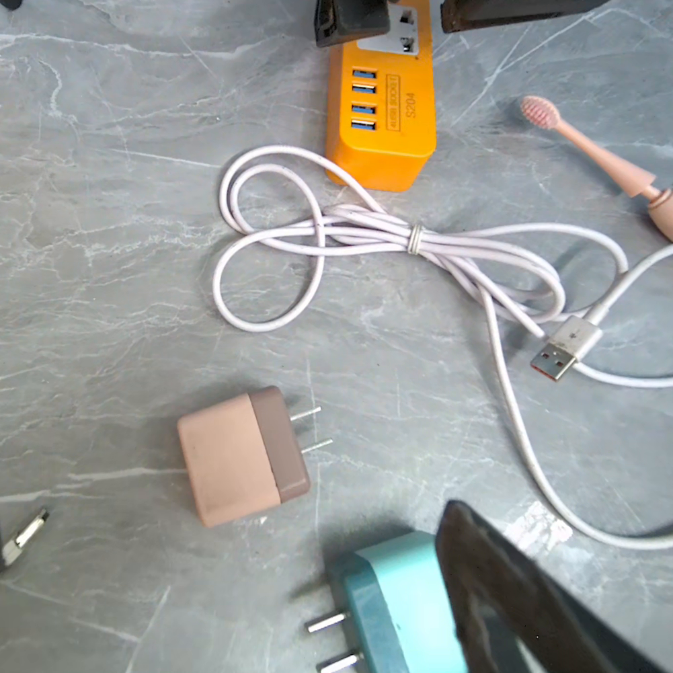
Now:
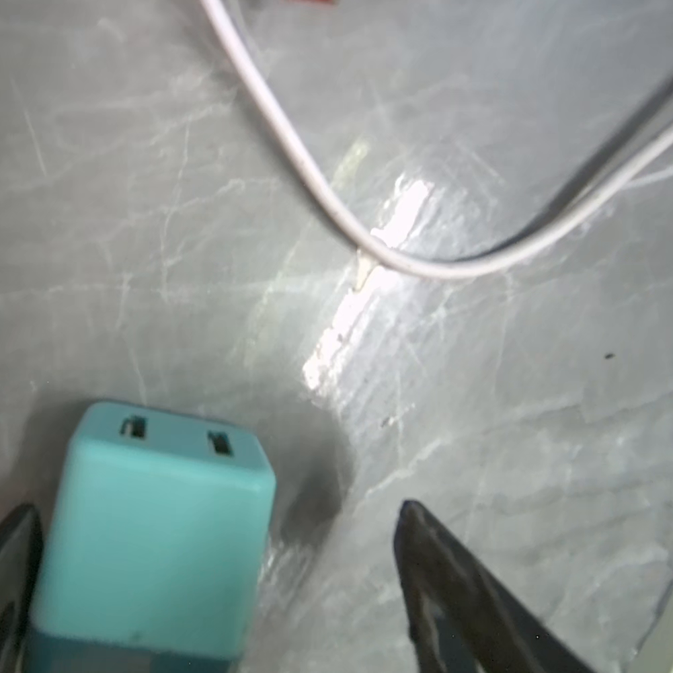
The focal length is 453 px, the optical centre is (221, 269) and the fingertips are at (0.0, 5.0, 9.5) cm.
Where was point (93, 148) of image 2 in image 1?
[423, 414]
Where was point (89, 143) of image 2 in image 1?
[422, 410]
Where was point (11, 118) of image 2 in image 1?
[390, 385]
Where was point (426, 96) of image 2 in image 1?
[599, 459]
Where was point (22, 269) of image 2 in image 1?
[376, 454]
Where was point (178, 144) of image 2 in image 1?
[463, 429]
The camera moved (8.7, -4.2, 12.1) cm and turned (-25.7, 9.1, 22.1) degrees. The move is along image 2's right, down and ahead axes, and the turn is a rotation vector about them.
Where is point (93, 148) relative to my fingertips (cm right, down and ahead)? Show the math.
In image 1: (423, 414)
Lens distortion: small
Corrected for the turn = (423, 414) rotated by (25.7, -9.1, -22.1) degrees = (340, 140)
Disparity in x = 340 - 93 = 247 px
Pixels from centre = 340 - 221 = 119 px
Depth = (focal length * move right - pixels from centre * move ahead) / disparity = (453 * 8.7 - 119 * 12.1) / 247 = (3941.1 - 1439.9) / 247 = 2501.2 / 247 = 10.1 cm
Right of the camera ~ -2.9 cm
Down from the camera ~ -2.5 cm
From the fingertips = (right, down, depth) - fingertips = (-2.9, -2.5, 10.1) - (0.0, 5.0, 9.5) = (-2.9, -7.5, 0.6) cm
Would the fingertips close on that exact spot? no
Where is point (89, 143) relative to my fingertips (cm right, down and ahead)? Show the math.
In image 1: (422, 410)
Lens distortion: small
Corrected for the turn = (422, 410) rotated by (25.7, -9.1, -22.1) degrees = (339, 137)
Disparity in x = 339 - 89 = 250 px
Pixels from centre = 339 - 221 = 118 px
Depth = (focal length * move right - pixels from centre * move ahead) / disparity = (453 * 8.7 - 118 * 12.1) / 250 = (3941.1 - 1427.8) / 250 = 2513.3 / 250 = 10.1 cm
Right of the camera ~ -2.9 cm
Down from the camera ~ -2.6 cm
From the fingertips = (right, down, depth) - fingertips = (-2.9, -2.6, 10.1) - (0.0, 5.0, 9.5) = (-2.9, -7.6, 0.6) cm
Would the fingertips close on that exact spot? no
